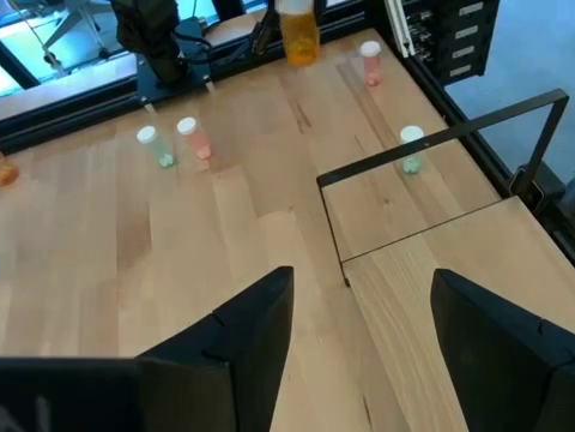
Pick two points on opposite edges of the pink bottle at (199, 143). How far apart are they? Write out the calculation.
Real size ≈ 6.3 cm
Edges: (182, 120), (209, 156)
Size in the image = √((209 − 182)² + (156 − 120)²) = 45 px
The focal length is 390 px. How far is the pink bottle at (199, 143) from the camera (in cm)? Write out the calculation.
Depth = focal length × real size ÷ size in the image = 390 × 6.3 ÷ 45 = 54.6 cm
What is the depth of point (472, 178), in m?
0.479
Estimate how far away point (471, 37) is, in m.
0.736
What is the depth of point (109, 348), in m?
0.435
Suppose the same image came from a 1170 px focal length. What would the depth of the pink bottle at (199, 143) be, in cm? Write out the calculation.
Depth = focal length × real size ÷ size in the image = 1170 × 6.3 ÷ 45 = 163.8 cm
